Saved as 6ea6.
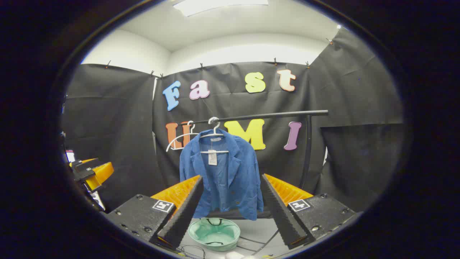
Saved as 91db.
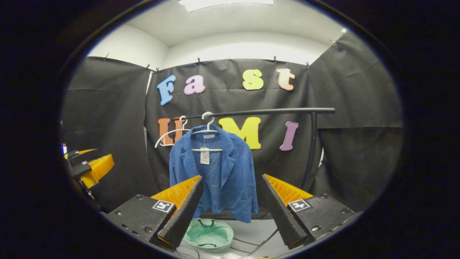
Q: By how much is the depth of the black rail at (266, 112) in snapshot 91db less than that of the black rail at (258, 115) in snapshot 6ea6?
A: 61 mm
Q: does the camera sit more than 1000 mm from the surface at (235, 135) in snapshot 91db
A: no
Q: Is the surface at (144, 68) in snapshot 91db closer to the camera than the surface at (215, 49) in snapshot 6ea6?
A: yes
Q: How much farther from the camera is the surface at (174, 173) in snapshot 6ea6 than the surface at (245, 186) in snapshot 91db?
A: 551 mm
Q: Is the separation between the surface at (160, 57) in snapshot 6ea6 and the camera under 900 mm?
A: no
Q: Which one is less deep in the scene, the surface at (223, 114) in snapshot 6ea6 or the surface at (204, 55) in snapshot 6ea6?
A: the surface at (223, 114) in snapshot 6ea6
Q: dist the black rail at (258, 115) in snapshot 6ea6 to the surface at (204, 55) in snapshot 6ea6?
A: 1691 mm
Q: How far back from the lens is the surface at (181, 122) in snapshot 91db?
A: 971 mm
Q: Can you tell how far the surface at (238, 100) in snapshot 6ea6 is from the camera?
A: 1026 mm
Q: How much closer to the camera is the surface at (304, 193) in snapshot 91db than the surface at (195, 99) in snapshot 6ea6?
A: 990 mm
